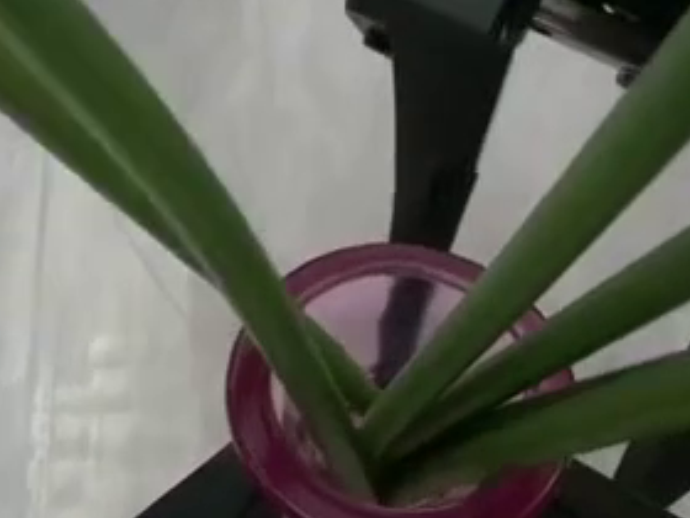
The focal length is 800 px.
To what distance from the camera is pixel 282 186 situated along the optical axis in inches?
9.21

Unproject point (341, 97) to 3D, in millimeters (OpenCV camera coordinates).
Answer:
(-1, -50, 253)

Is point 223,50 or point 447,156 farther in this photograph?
point 223,50

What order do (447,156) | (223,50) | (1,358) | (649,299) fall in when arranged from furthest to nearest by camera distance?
(223,50) → (1,358) → (447,156) → (649,299)

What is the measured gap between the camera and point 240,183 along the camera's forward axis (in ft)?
0.767

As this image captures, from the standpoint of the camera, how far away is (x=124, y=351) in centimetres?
20.3

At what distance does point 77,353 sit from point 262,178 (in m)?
0.073

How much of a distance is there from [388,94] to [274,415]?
189 mm

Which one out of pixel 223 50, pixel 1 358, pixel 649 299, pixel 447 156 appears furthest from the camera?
pixel 223 50

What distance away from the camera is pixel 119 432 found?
19.1 centimetres

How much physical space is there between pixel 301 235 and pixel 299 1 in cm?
9.4

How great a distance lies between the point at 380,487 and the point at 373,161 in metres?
0.169

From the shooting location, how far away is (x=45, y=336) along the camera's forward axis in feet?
0.668

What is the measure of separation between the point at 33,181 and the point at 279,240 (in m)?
0.074

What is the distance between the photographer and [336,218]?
0.752ft

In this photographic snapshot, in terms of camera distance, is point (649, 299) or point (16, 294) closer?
point (649, 299)

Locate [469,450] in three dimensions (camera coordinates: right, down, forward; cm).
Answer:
(1.1, 1.7, 7.1)

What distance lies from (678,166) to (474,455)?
0.203 m

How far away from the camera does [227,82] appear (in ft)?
0.832

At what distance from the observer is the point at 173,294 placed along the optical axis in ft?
0.698

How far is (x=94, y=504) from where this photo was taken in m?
0.181

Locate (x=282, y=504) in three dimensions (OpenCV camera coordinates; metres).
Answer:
(-0.006, 0.024, 0.078)

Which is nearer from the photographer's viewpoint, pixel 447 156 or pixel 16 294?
pixel 447 156
